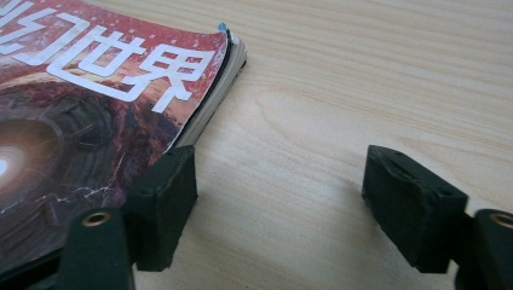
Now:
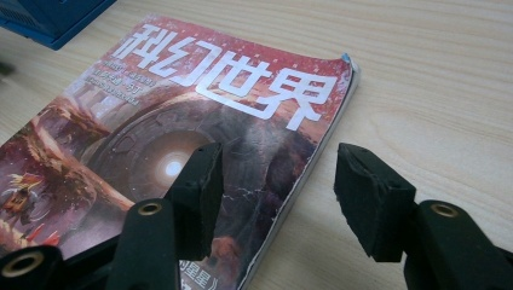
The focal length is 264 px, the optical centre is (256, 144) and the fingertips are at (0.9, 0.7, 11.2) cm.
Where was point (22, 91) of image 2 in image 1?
out of view
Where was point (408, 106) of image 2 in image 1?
[296, 85]
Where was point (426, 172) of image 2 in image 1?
[311, 153]
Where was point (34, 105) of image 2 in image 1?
out of view
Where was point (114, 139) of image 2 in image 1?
out of view
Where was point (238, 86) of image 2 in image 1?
[104, 65]
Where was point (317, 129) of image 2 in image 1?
[185, 110]
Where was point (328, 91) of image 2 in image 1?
[204, 66]
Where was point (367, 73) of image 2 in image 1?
[256, 51]
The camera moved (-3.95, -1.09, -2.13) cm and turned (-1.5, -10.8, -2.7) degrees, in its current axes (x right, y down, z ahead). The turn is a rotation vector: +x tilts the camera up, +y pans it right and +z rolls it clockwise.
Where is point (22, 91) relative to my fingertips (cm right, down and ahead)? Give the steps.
Same point in image 1: out of view, so can't triangulate
Depth ≈ 20.9 cm
Right of the camera ≈ -18.7 cm
Down from the camera ≈ -4.3 cm
From the fingertips = (right, down, depth) - fingertips = (-18.7, -4.3, 20.9) - (0.9, 0.7, 11.2) = (-19.6, -5.0, 9.7) cm
Between the fingers? no
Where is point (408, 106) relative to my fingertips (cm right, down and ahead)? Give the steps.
Same point in image 1: (296, 85)
Lens distortion: small
Without the rotation = (296, 85) rotated by (1.5, 10.8, 2.7) degrees = (353, 78)
Disparity in x = 353 - 408 = -55 px
Pixels from centre = 353 - 256 = 97 px
Depth = (focal length · move right - pixels from centre · move ahead) / disparity = (264 · (-3.95) - 97 · (-2.13)) / (-55) = (-1042.8 - (-206.61)) / (-55) = -836.19 / (-55) = 15.2 cm
Right of the camera = (x - centre x) · depth / focal length = (408 - 256) · 15.2 / 264 = 8.8 cm
Down from the camera = (y - centre y) · depth / focal length = (106 - 144) · 15.2 / 264 = -2.2 cm
From the fingertips = (right, down, depth) - fingertips = (8.8, -2.2, 15.2) - (0.9, 0.7, 11.2) = (7.9, -2.9, 4.0) cm
Between the fingers? no
